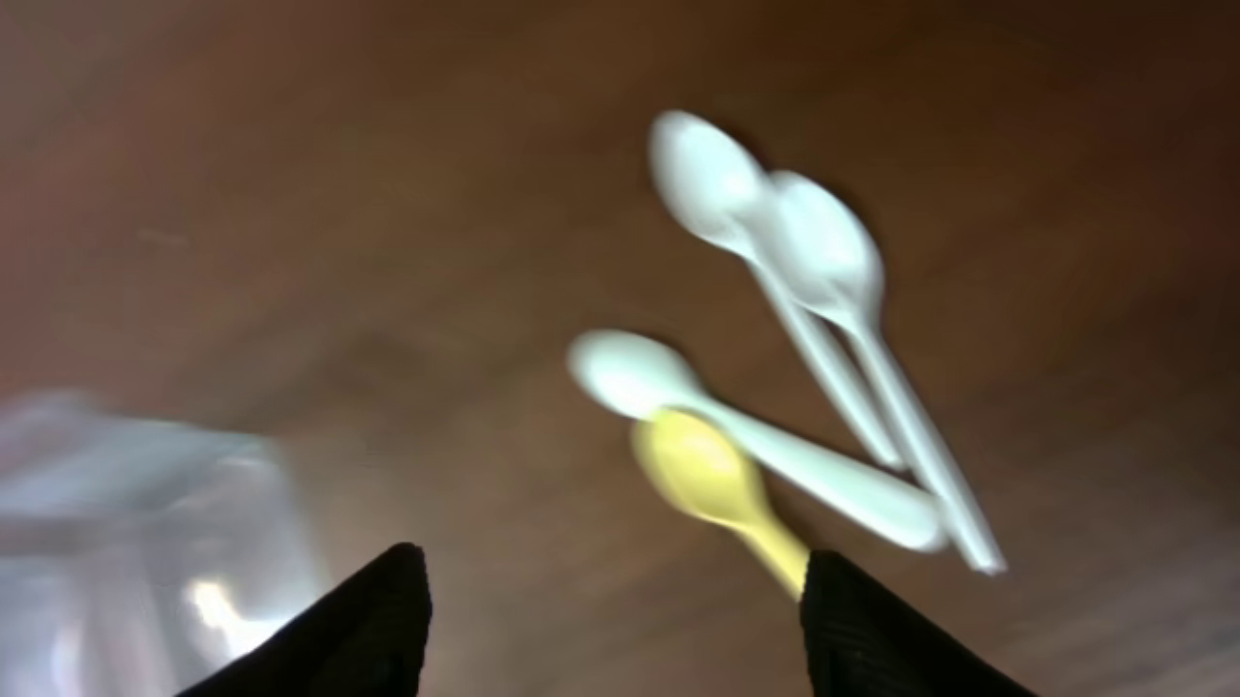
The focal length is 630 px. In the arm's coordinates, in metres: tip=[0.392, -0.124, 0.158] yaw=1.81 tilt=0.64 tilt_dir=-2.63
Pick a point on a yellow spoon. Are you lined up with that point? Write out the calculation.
Yellow spoon: at (704, 475)
Spot straight below the gripper: (696, 505)
Offset right in the image ~ 0.004 m
Offset up in the image ~ 0.012 m
Image right, in the arm's axes = (cos(yaw), sin(yaw)) = (cos(1.81), sin(1.81)) = (-0.237, 0.972)
Image up, in the arm's axes = (-sin(yaw), cos(yaw)) = (-0.972, -0.237)
Move = offset right * image right + offset up * image up = 0.004 * (-0.237, 0.972) + 0.012 * (-0.972, -0.237) = (-0.013, 0.001) m
Goal = tip + move = (0.392, -0.124) + (-0.013, 0.001) = (0.379, -0.123) m
Length of the move = sqrt((-0.013)**2 + 0.001**2) = 0.013 m
Lined up (within 0.02 m)? 0.013 < 0.02, so yes
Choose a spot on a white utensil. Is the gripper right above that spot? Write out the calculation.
White utensil: at (630, 370)
Spot straight below the gripper: (696, 505)
Offset right in the image ~ -0.027 m
Offset up in the image ~ 0.057 m
Image right, in the arm's axes = (cos(yaw), sin(yaw)) = (cos(1.81), sin(1.81)) = (-0.237, 0.972)
Image up, in the arm's axes = (-sin(yaw), cos(yaw)) = (-0.972, -0.237)
Move = offset right * image right + offset up * image up = -0.027 * (-0.237, 0.972) + 0.057 * (-0.972, -0.237) = (-0.049, -0.040) m
Goal = tip + move = (0.392, -0.124) + (-0.049, -0.040) = (0.343, -0.164) m
Length of the move = sqrt((-0.049)**2 + (-0.040)**2) = 0.063 m
Lined up (within 0.02 m)? 0.063 >= 0.02, so no
